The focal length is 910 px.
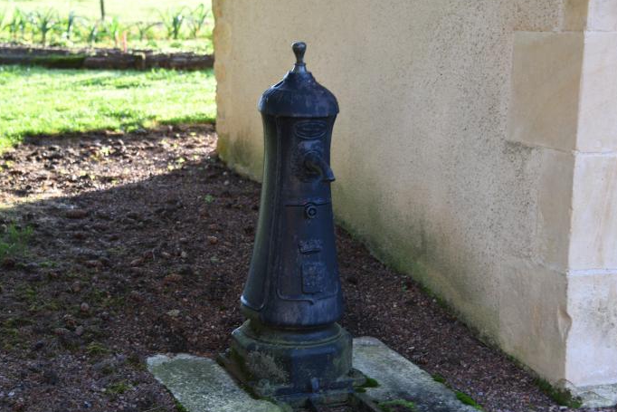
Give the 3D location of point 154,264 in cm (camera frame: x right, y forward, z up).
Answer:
(-88, 514, -33)

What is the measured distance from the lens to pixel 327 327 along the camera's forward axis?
3.86 metres

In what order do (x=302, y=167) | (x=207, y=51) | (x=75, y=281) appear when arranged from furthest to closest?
(x=207, y=51) → (x=75, y=281) → (x=302, y=167)

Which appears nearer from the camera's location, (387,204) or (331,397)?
(331,397)

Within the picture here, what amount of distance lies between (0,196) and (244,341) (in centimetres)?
309

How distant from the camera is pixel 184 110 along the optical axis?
938 centimetres

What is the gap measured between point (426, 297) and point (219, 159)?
10.4 ft

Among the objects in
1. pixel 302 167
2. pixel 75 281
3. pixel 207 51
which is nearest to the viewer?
pixel 302 167

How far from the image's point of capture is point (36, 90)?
10.4m

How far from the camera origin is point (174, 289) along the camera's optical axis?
4.84 meters

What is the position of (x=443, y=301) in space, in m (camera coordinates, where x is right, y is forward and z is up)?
(0.69, 4.65, -0.49)

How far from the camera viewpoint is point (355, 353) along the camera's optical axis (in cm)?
424

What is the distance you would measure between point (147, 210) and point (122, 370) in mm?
2315

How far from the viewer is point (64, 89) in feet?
34.7

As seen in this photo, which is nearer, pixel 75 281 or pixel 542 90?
pixel 542 90

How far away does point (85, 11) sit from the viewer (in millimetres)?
18887

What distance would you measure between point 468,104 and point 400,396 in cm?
145

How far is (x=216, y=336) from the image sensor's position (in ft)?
14.5

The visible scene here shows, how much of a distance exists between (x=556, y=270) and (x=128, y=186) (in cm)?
384

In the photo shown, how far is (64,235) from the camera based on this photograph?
5.53 meters

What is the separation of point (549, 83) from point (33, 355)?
2.53 meters

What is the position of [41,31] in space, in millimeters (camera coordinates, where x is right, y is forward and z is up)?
(-4171, 14151, 2724)

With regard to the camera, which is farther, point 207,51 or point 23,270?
point 207,51
